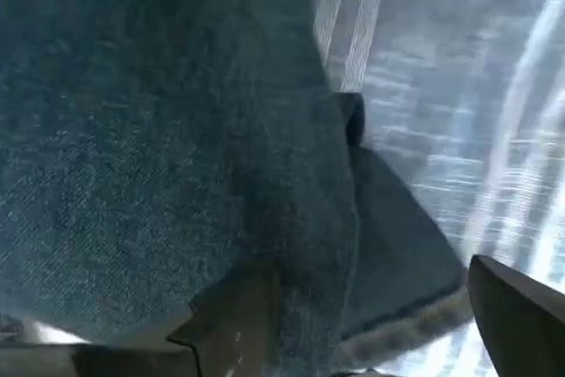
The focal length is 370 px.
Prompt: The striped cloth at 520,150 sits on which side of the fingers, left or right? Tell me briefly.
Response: The striped cloth at 520,150 lies to the gripper's right.

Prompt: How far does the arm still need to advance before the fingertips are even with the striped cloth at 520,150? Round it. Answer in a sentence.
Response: The forward distance from the fingertips along the approach axis to the striped cloth at 520,150 is 7 centimeters.

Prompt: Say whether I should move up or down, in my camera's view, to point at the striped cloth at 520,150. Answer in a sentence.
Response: In this camera frame, the fingers aim at the striped cloth at 520,150 once they move up.

